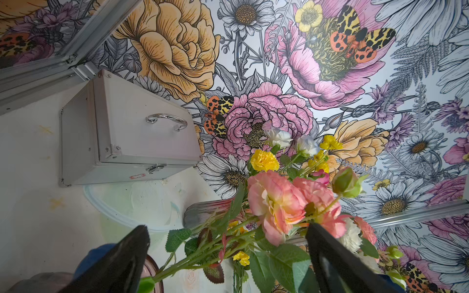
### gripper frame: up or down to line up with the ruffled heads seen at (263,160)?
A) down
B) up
A) down

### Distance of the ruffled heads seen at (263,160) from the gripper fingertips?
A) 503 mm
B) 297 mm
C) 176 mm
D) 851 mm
B) 297 mm

